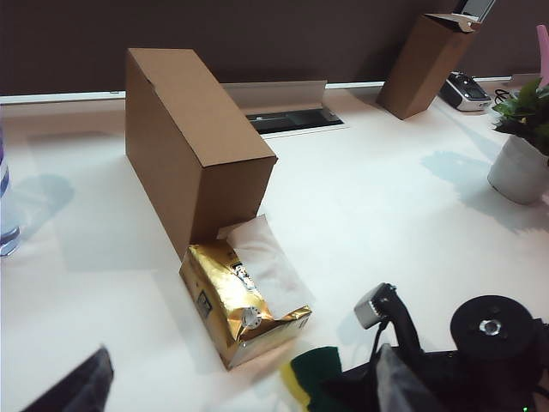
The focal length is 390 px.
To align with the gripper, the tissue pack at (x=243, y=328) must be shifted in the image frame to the right.
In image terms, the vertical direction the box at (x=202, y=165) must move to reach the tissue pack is down.
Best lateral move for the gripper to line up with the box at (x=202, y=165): left.
